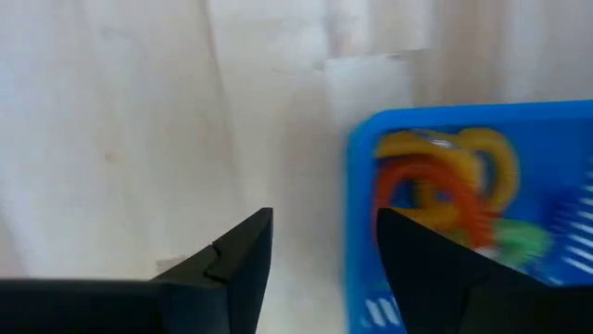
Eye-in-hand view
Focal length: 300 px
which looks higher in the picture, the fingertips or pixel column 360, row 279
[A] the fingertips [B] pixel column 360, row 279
A
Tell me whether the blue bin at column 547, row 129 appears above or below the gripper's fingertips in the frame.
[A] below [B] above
B
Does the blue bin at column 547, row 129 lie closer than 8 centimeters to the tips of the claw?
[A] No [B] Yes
A
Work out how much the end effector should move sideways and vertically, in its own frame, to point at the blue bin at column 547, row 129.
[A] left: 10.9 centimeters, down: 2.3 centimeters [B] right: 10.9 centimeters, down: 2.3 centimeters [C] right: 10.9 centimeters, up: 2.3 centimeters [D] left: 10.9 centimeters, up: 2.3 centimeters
C
